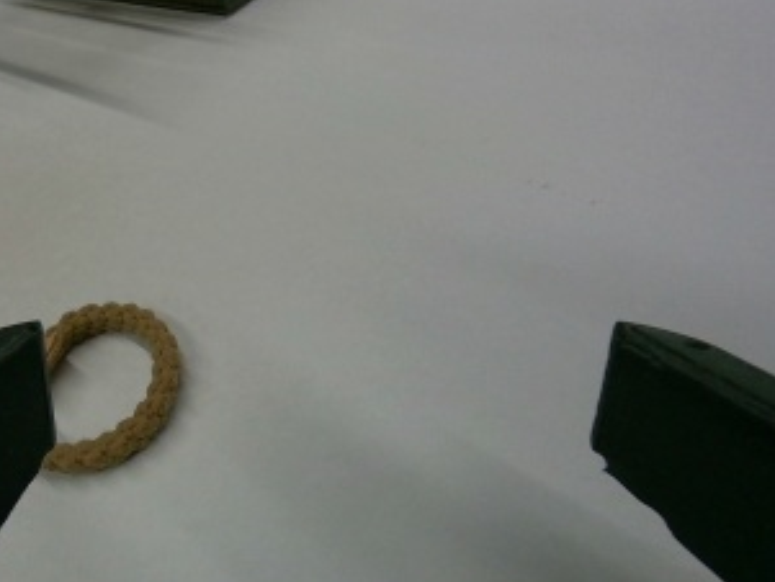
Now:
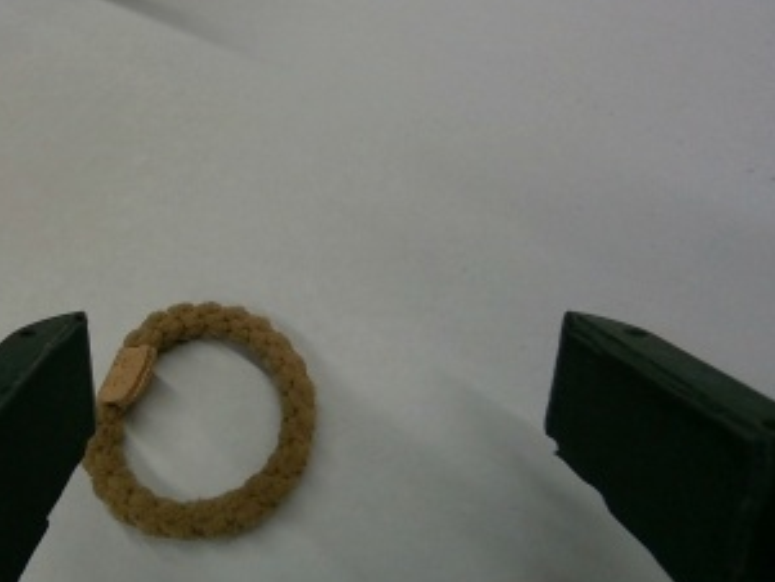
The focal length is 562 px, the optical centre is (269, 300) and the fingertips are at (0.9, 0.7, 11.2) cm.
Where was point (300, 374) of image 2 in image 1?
[170, 348]
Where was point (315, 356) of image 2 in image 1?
[188, 337]
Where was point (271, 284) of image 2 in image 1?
[164, 290]
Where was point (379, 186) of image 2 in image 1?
[257, 214]
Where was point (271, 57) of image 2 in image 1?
[187, 127]
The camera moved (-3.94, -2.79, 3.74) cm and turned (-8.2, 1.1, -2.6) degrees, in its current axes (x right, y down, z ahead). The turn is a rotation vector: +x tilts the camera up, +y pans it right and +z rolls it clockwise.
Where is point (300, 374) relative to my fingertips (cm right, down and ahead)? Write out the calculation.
In image 1: (170, 348)
Lens distortion: small
With the camera's turn undone = (170, 348) rotated by (8.2, -1.1, 2.6) degrees = (159, 263)
Disparity in x = 159 − 300 = -141 px
Pixels from centre = 159 − 269 = -110 px
Depth = (focal length × move right − pixels from centre × move ahead) ÷ disparity = (562 × (-3.94) − (-110) × 3.74) ÷ (-141) = (-2214.28 − (-411.4)) ÷ (-141) = -1802.88 ÷ (-141) = 12.8 cm
Right of the camera = (x − centre x) × depth ÷ focal length = (300 − 269) × 12.8 ÷ 562 = 0.7 cm
Down from the camera = (y − centre y) × depth ÷ focal length = (374 − 300) × 12.8 ÷ 562 = 1.7 cm
Offset = (right, down, depth) − fingertips = (0.7, 1.7, 12.8) − (0.9, 0.7, 11.2) = (-0.2, 1.0, 1.6) cm
Between the fingers? maybe
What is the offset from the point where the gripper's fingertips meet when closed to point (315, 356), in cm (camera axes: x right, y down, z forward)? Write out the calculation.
In image 1: (188, 337)
Lens distortion: small
With the camera's turn undone = (188, 337) rotated by (8.2, -1.1, 2.6) degrees = (177, 252)
Disparity in x = 177 − 315 = -138 px
Pixels from centre = 177 − 269 = -92 px
Depth = (focal length × move right − pixels from centre × move ahead) ÷ disparity = (562 × (-3.94) − (-92) × 3.74) ÷ (-138) = (-2214.28 − (-344.08)) ÷ (-138) = -1870.2 ÷ (-138) = 13.6 cm
Right of the camera = (x − centre x) × depth ÷ focal length = (315 − 269) × 13.6 ÷ 562 = 1.1 cm
Down from the camera = (y − centre y) × depth ÷ focal length = (356 − 300) × 13.6 ÷ 562 = 1.4 cm
Offset = (right, down, depth) − fingertips = (1.1, 1.4, 13.6) − (0.9, 0.7, 11.2) = (0.2, 0.7, 2.4) cm
Between the fingers? no
